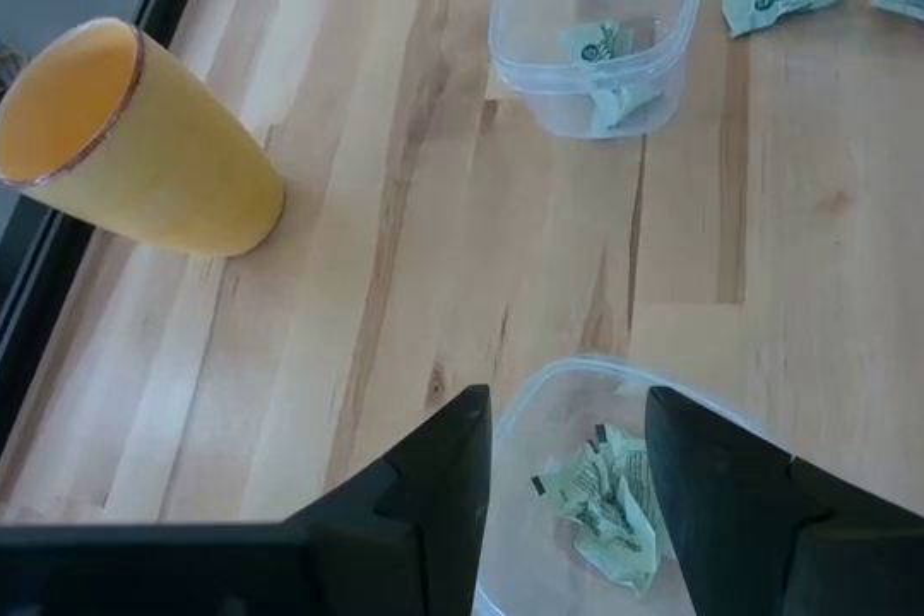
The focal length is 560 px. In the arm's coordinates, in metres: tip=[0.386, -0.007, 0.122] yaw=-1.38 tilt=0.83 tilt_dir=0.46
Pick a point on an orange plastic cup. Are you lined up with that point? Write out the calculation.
Orange plastic cup: at (122, 146)
Spot straight below the gripper: (629, 483)
Error right in the image ≈ -0.182 m
Error up in the image ≈ 0.125 m
Image right, in the arm's axes = (cos(yaw), sin(yaw)) = (cos(-1.38), sin(-1.38)) = (0.190, -0.982)
Image up, in the arm's axes = (-sin(yaw), cos(yaw)) = (0.982, 0.190)
Move = error right × image right + error up × image up = -0.182 × (0.190, -0.982) + 0.125 × (0.982, 0.190) = (0.088, 0.202) m
Target = tip + move = (0.386, -0.007) + (0.088, 0.202) = (0.474, 0.195) m
Length of the move = √(0.088² + 0.202²) = 0.220 m
Lined up (within 0.02 m)? 0.220 ≥ 0.02, so no
